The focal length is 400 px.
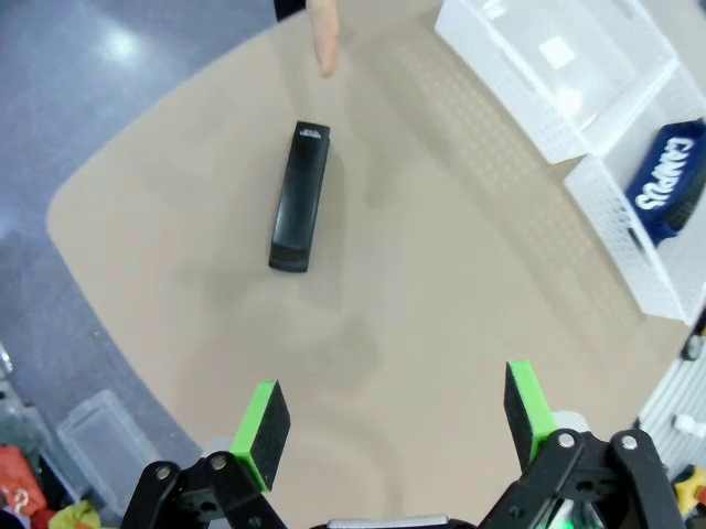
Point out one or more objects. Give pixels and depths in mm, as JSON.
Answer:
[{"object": "worktop", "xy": [441, 287], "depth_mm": 351}, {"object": "stapler", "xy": [299, 195], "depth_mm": 280}]

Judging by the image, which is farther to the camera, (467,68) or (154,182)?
(467,68)

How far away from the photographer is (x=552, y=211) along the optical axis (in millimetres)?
377

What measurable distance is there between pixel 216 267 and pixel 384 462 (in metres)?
0.226

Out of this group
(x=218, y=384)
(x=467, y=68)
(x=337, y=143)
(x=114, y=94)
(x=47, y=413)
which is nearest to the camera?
(x=218, y=384)

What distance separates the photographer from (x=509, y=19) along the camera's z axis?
387 millimetres

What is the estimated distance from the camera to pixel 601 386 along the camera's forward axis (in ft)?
1.233

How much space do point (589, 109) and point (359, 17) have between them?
11.40 inches

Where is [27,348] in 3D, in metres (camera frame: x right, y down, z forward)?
(-1.155, 0.276, 1.057)

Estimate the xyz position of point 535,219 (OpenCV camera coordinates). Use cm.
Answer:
(18.3, -5.1, 37.3)

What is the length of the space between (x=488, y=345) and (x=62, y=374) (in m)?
1.360

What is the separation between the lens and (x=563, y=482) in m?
0.073

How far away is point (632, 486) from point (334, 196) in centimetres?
30.8

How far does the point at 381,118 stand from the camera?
35.3cm

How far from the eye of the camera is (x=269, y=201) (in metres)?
0.331

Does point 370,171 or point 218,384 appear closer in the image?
point 218,384

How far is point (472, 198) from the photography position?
1.188 feet

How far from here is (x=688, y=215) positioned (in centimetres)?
31.2
